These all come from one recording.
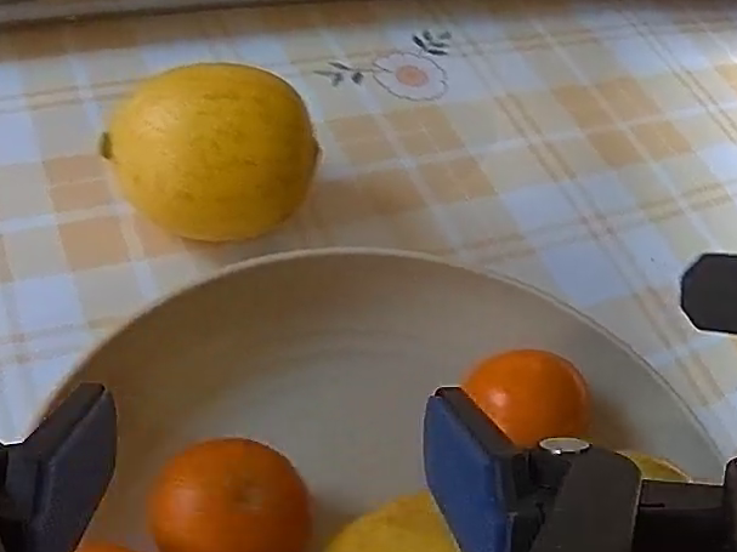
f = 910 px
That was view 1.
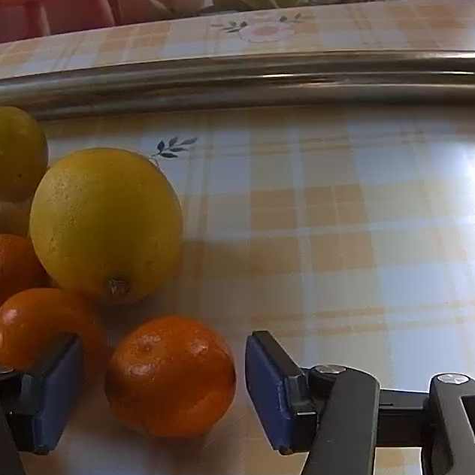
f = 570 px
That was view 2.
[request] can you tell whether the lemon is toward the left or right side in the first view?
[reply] left
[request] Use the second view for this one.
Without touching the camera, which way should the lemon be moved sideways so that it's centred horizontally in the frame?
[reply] right
